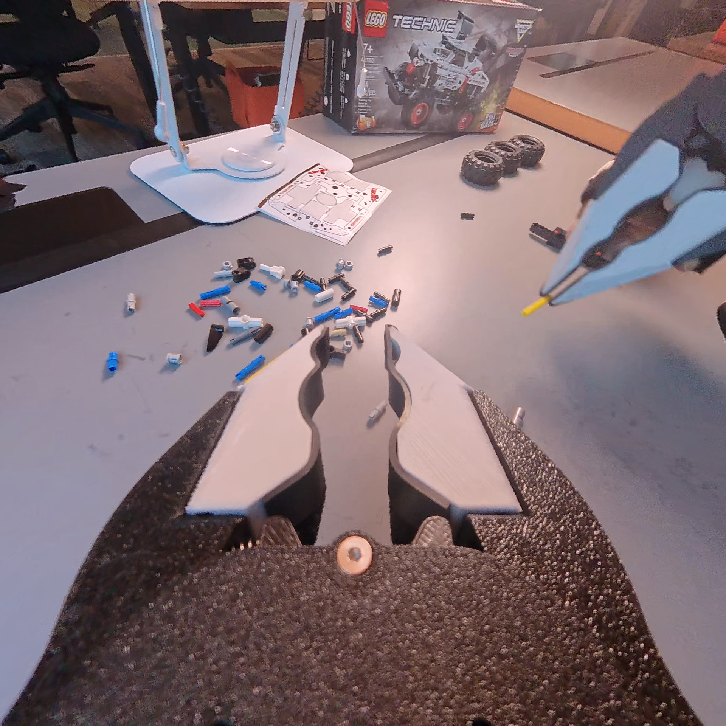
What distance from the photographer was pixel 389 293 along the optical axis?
10.93 inches

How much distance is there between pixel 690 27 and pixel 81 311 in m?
3.936

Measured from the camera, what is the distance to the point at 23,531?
0.494 feet

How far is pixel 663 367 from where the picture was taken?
0.261 m

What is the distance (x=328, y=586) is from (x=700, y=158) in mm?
293

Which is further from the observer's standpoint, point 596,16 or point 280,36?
point 596,16

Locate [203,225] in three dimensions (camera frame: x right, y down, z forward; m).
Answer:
(-0.159, -0.137, 0.303)

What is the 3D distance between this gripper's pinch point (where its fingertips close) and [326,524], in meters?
0.106

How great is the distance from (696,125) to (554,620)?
0.880ft

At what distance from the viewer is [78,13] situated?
81.45 inches

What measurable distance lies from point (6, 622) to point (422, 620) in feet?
0.656

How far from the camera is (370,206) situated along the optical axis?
353 mm

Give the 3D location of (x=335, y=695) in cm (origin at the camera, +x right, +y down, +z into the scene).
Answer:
(-0.4, 4.2, 3.8)

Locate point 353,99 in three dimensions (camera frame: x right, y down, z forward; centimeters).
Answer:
(-1.4, -37.3, 43.0)

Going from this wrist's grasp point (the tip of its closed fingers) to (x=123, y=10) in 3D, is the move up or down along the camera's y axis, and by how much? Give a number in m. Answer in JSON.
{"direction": "up", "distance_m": 1.376}

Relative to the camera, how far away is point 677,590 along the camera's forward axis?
167 millimetres

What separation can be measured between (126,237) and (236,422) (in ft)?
0.979

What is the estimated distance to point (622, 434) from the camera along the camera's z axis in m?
0.220

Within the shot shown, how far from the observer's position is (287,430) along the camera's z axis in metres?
0.082

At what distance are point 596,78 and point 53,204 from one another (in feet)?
3.523

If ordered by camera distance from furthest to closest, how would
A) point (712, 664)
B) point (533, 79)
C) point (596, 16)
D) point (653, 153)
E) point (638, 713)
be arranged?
point (596, 16) > point (533, 79) > point (653, 153) > point (712, 664) > point (638, 713)

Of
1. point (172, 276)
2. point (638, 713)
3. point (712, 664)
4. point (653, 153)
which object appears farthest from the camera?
point (172, 276)

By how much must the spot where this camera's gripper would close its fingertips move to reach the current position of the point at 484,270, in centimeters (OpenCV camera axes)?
(12.5, -8.0, 15.9)

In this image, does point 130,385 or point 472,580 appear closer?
point 472,580

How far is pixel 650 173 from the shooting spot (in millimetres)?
185

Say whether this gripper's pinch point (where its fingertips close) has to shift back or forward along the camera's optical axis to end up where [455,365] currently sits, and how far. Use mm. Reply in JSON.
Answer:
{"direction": "forward", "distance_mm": 87}
